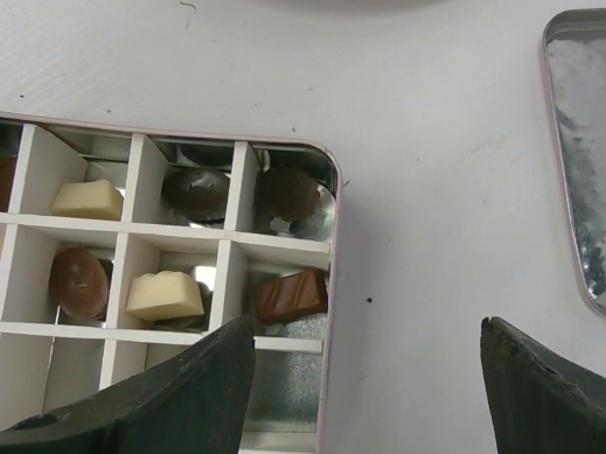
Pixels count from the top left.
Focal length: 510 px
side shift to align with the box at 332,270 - 15 mm left
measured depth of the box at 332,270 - 214 mm
